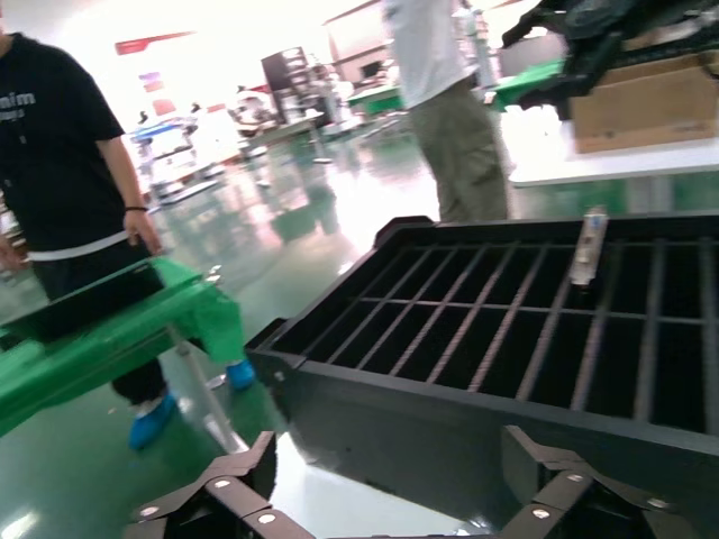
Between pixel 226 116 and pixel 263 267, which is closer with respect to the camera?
pixel 263 267

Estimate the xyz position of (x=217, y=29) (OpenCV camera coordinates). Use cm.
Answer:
(-204.3, -347.1, 637.6)

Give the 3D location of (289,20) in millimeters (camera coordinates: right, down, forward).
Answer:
(-1064, -3861, 6842)

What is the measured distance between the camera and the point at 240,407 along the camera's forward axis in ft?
6.156

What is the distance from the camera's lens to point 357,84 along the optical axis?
7.129 metres

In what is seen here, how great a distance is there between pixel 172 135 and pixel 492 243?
22.466 feet

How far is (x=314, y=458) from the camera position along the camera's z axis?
19.53 inches

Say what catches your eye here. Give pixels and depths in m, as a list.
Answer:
- container [449, 370]: 0.404 m

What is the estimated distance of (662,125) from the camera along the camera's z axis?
108.1cm

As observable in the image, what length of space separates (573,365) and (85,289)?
1038 millimetres

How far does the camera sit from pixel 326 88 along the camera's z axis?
704.7 cm

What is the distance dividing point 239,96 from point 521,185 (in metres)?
6.402

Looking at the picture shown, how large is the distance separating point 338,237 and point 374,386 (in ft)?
10.369

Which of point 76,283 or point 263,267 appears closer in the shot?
point 76,283

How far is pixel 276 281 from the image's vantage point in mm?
3054

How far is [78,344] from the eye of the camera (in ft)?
3.374

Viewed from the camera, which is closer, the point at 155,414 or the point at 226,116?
the point at 155,414

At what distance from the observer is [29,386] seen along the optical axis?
36.76 inches
